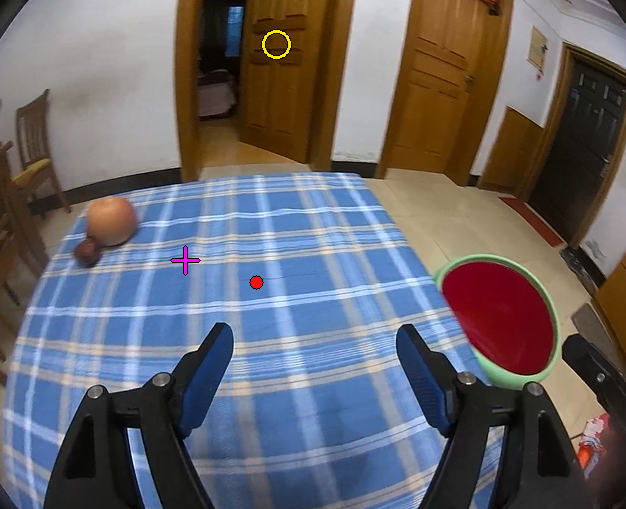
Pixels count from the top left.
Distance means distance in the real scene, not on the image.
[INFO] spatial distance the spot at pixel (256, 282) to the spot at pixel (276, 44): 195 cm
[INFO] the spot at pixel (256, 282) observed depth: 27 cm
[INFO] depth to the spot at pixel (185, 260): 28 cm
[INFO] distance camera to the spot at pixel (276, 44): 141 cm
